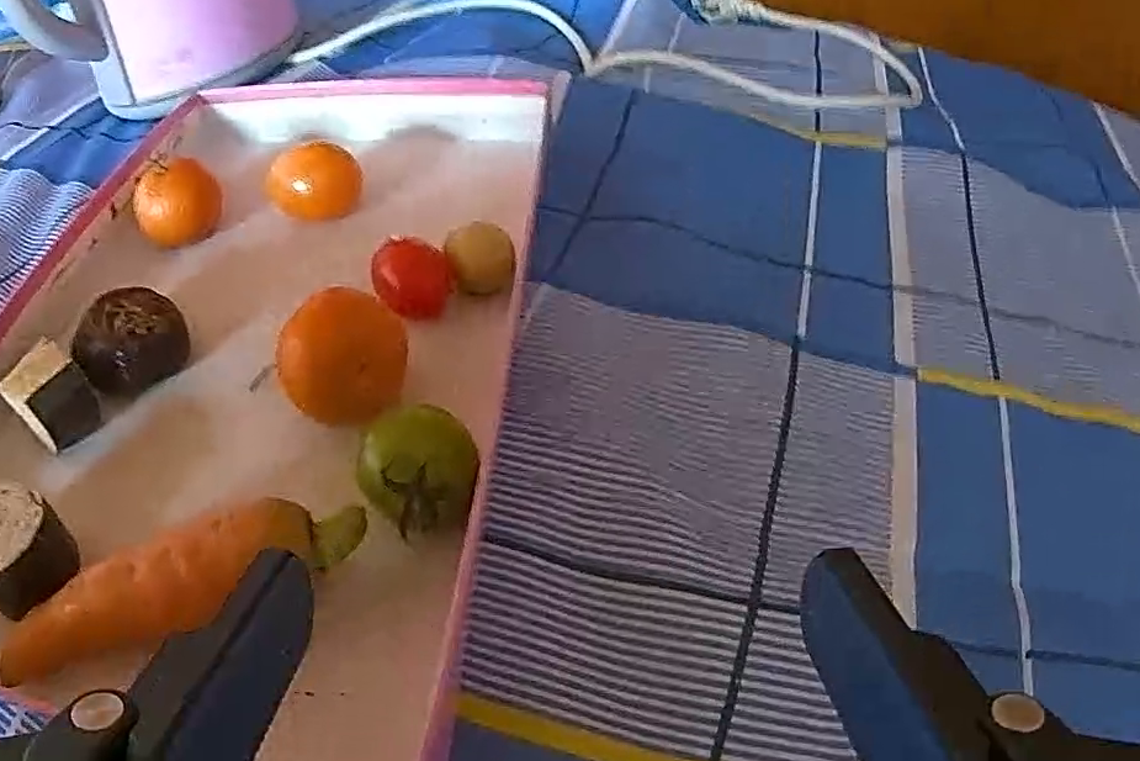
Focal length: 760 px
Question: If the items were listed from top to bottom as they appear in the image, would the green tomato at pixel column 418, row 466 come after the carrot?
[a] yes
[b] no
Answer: [b] no

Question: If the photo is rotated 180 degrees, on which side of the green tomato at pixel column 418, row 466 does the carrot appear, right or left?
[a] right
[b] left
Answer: [a] right

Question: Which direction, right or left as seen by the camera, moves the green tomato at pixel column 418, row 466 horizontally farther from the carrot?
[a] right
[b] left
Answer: [a] right

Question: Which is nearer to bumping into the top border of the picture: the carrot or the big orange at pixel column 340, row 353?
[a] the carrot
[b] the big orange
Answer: [b] the big orange

